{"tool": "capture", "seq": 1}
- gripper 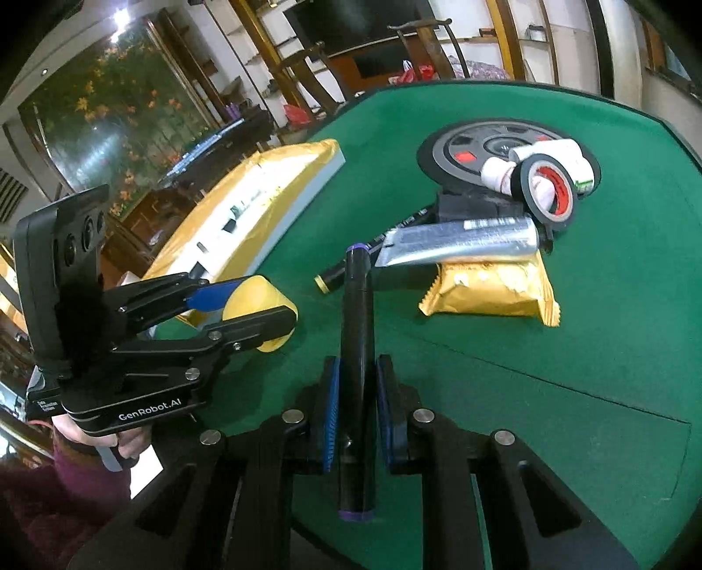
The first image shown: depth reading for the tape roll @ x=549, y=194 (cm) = 12.9
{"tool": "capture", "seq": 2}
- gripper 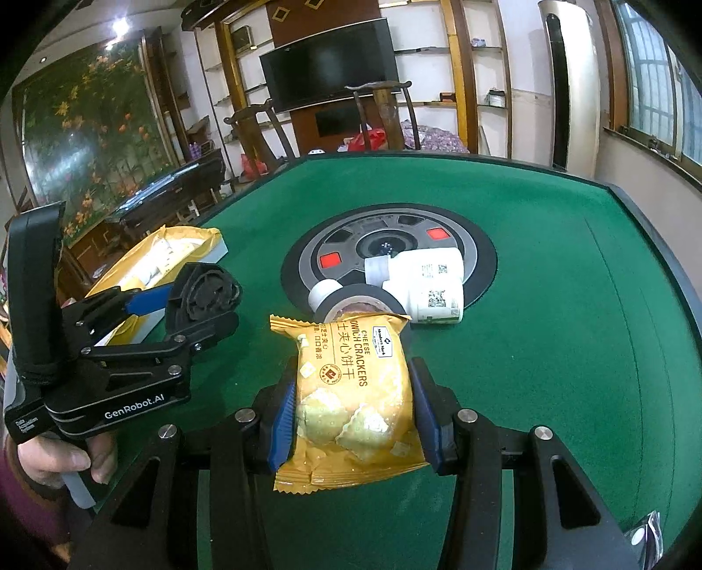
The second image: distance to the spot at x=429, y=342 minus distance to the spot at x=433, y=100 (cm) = -136.8
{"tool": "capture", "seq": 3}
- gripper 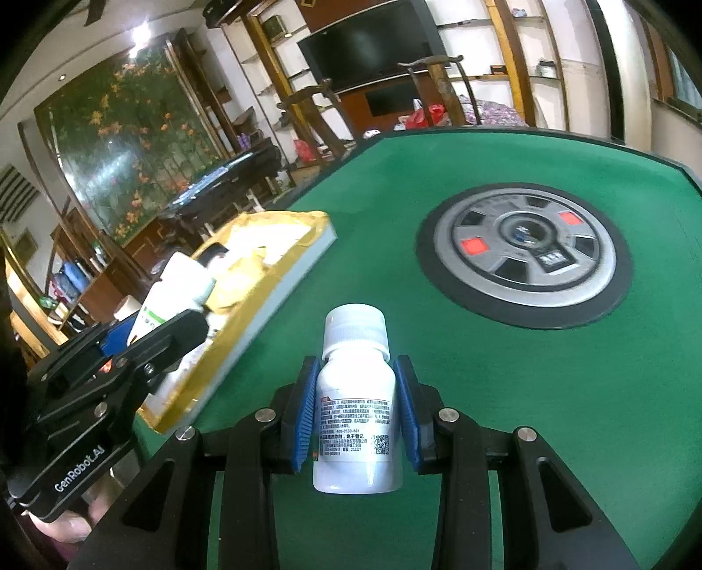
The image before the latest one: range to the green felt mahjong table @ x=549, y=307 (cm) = 18.0
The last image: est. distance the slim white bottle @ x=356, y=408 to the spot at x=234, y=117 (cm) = 362.5
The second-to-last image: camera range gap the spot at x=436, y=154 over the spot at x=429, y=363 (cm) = 35.4
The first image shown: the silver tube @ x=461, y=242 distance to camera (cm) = 12.8
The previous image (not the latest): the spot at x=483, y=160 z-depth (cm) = 47.5
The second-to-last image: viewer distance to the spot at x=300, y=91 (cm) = 178.0
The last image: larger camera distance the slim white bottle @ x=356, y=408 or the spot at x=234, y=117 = spot at x=234, y=117
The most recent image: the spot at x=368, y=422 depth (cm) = 8.2
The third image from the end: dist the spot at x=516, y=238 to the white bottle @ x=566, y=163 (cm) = 12.2
